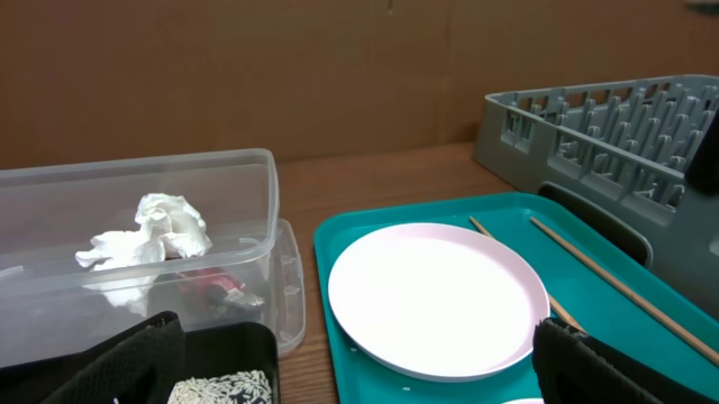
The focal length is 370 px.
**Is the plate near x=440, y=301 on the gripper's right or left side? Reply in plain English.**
Confirmed: right.

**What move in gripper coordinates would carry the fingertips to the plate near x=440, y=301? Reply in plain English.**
It's 7.1 cm right, 14.9 cm down and 18.3 cm forward in the gripper's frame.

